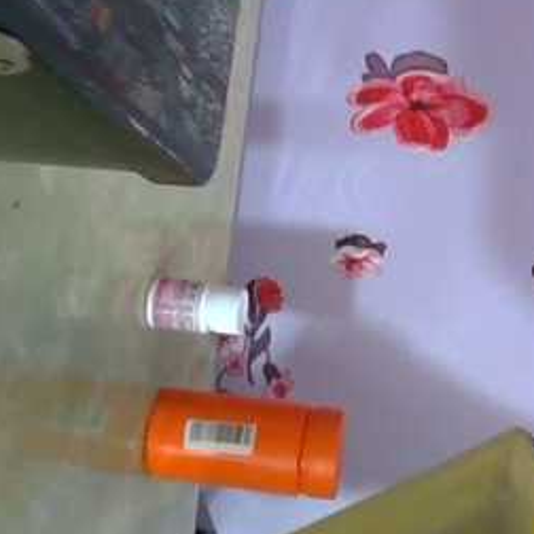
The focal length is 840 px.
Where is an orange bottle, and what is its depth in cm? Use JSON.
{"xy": [223, 441], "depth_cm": 46.3}
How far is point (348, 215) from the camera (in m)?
0.71
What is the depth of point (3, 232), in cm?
29.3
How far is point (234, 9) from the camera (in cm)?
24.4
